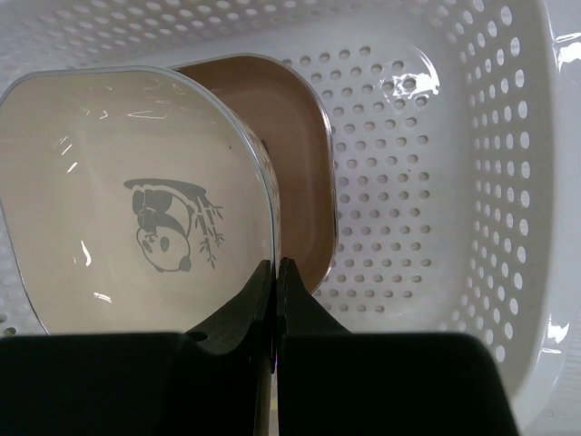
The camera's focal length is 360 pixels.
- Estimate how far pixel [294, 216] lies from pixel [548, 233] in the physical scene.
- Approximately 0.130 m.
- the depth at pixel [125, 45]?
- The camera is 0.222 m from pixel [125, 45].
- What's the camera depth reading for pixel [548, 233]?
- Maybe 0.127 m.
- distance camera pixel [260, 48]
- Roughly 0.219 m from the viewpoint.
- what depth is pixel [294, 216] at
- 0.219 m, roughly.
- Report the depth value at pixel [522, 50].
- It's about 0.127 m away.
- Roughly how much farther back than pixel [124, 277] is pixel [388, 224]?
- Approximately 0.029 m.
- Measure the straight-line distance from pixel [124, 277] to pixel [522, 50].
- roughly 0.206 m
